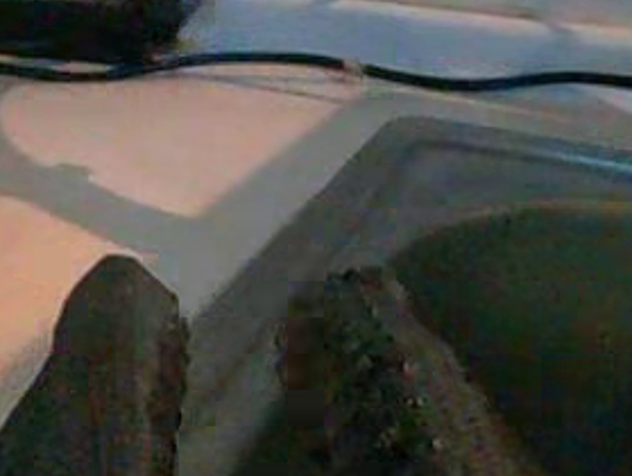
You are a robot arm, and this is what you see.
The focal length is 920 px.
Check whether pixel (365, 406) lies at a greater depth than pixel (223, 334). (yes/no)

No.

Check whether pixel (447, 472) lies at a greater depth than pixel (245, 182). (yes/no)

No.

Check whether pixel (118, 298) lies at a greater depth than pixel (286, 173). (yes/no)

No.

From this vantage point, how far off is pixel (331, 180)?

352mm.

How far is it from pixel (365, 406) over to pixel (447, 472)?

13mm.

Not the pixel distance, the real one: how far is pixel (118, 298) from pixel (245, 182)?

261mm.

